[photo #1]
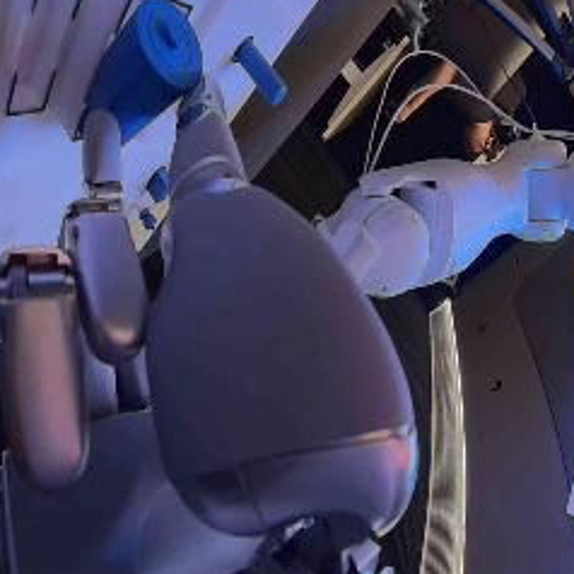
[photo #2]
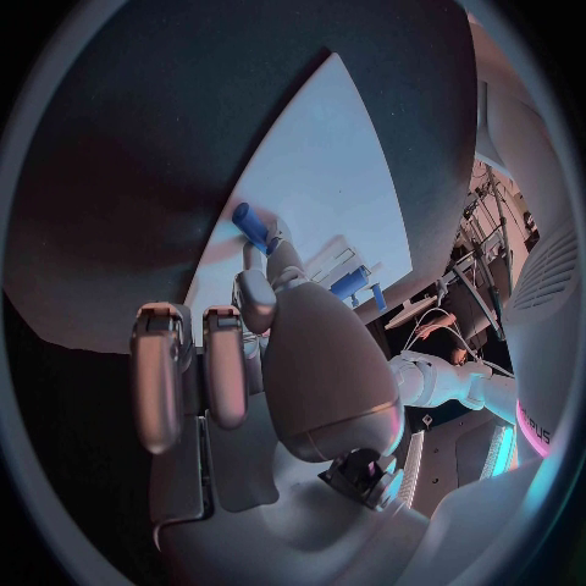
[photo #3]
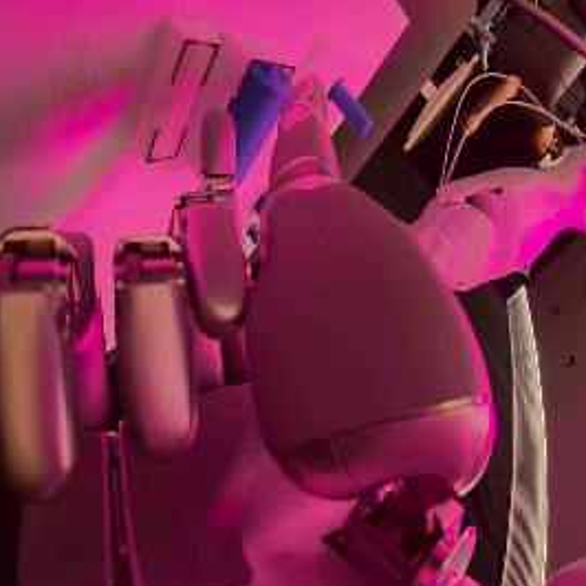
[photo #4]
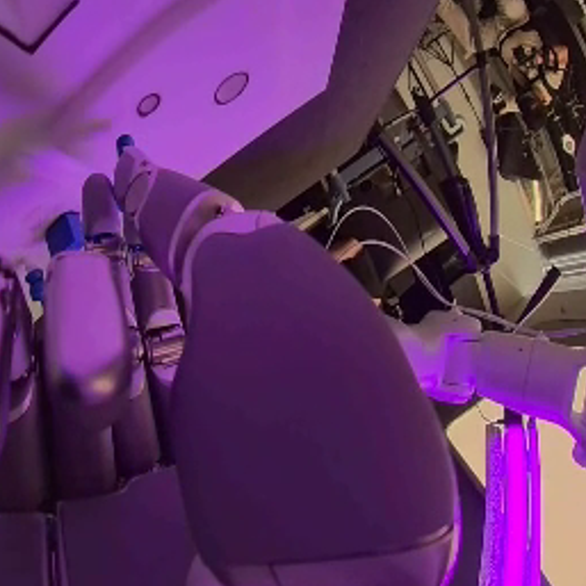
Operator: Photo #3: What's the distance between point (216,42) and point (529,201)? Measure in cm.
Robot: 41.3 centimeters
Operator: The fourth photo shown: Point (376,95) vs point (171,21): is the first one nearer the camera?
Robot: no
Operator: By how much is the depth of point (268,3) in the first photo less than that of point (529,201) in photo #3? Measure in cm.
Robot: 11.8 centimeters
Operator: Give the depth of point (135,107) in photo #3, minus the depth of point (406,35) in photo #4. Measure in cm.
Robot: -15.1 centimeters
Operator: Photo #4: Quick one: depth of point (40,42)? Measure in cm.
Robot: 4.7 centimeters
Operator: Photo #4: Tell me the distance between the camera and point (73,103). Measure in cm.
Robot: 9.0 centimeters
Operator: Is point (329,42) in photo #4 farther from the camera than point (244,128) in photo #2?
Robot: yes
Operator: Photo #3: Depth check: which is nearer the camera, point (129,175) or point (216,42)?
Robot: point (216,42)
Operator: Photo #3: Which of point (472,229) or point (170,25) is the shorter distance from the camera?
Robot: point (170,25)
